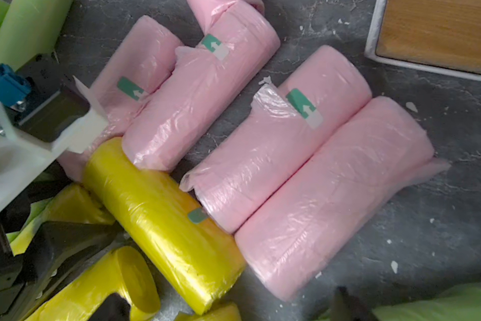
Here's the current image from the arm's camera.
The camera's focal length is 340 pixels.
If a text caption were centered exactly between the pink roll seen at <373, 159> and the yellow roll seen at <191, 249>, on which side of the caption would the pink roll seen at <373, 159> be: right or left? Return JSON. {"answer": "right"}
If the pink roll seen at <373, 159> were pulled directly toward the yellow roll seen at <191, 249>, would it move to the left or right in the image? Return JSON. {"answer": "left"}
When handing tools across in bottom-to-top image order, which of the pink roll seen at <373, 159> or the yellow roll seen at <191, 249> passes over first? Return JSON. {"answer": "the yellow roll"}
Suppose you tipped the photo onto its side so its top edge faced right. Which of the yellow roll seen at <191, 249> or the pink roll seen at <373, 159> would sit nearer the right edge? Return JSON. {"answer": "the pink roll"}
